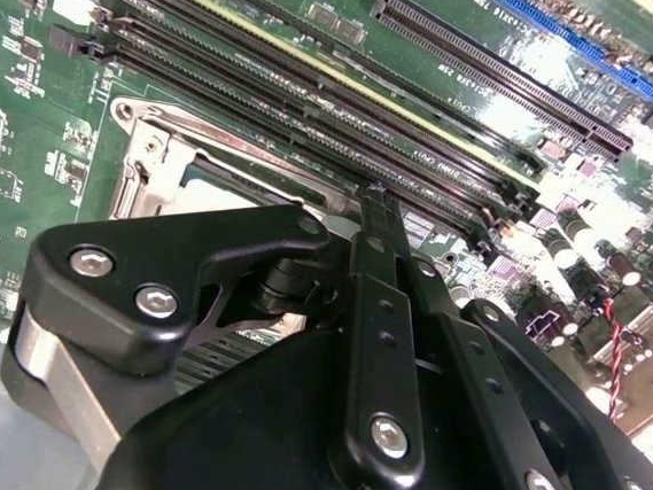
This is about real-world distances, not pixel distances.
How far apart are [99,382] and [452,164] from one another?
0.400 ft

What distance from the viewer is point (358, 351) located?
0.250 feet

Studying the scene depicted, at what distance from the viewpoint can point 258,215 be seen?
0.111 metres

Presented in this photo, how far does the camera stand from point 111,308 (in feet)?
0.221

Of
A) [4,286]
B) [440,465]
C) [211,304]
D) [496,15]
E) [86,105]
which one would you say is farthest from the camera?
[4,286]

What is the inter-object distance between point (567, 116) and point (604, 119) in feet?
0.056

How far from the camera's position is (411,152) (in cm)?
15.1

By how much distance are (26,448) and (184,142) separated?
0.427 ft

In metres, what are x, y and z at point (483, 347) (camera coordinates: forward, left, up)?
(0.092, -0.032, -0.021)

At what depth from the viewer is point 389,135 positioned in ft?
0.486

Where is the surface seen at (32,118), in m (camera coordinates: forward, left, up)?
(0.155, 0.100, 0.043)

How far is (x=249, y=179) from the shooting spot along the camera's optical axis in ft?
0.512

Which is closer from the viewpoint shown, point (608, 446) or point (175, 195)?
point (608, 446)

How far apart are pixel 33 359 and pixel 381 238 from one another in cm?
8.9

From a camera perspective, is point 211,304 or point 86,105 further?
point 86,105

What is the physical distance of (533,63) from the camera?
5.30 inches

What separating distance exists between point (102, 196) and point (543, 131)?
156 mm

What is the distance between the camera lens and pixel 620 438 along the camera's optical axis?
8.7cm

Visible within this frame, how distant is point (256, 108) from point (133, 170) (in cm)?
4.8

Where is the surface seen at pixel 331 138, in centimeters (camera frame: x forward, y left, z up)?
(14.9, -0.2, 3.5)

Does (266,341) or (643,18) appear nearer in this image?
(643,18)

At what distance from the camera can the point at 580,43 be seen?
0.123 meters

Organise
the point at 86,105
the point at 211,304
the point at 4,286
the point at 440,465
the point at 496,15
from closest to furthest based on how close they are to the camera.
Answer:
the point at 440,465 < the point at 211,304 < the point at 496,15 < the point at 86,105 < the point at 4,286
